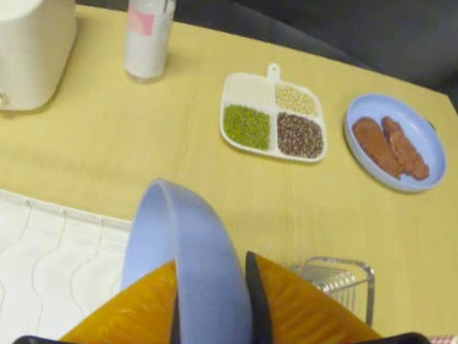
Could a parallel gripper set to 30 centimetres close around the white divided dish at [246, 90]? Reply YES or NO. Answer: YES.
Depth reading at the white toaster at [8, 30]? Tell me briefly. Answer: The white toaster at [8, 30] sits 30.2 centimetres from the camera.
